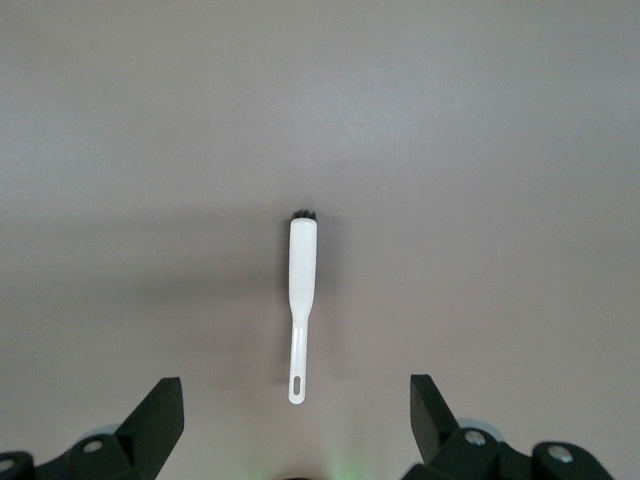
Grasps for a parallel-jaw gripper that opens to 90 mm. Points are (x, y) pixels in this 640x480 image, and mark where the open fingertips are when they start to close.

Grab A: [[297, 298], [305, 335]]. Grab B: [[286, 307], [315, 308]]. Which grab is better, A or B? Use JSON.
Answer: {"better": "B", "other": "too_narrow"}

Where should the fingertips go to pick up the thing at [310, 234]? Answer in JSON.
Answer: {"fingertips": [[284, 299], [318, 300]]}

